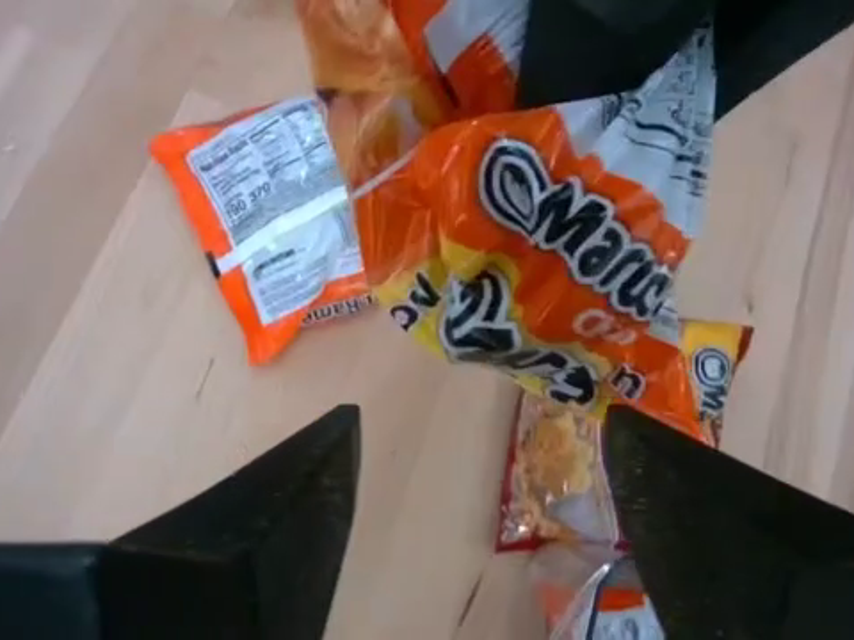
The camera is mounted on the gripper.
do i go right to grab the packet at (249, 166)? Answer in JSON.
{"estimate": false}
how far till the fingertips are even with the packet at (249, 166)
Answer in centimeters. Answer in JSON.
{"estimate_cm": 20.1}
